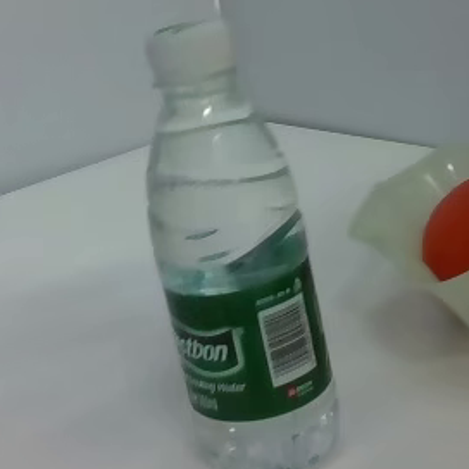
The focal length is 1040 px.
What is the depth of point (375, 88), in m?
0.84
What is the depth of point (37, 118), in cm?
94.2
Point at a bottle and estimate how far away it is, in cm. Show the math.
Location: (230, 243)
Edge pixels: (157, 265), (304, 235)
Apparent size = √((304 - 157)² + (265 - 235)²) = 150 px
True size ≈ 5.8 cm
Depth = focal length × true size / apparent size = 1040 × 5.8 / 150 = 40.2 cm
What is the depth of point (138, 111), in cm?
99.3
